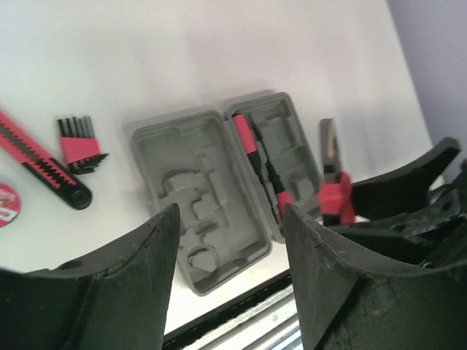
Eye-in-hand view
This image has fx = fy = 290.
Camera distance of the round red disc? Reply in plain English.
Looks like 25.5 cm.

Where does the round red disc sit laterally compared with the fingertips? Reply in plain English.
That's 20.2 cm to the left.

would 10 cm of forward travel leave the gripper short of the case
Yes.

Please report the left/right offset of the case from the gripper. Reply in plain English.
Close to 4.9 cm to the left.

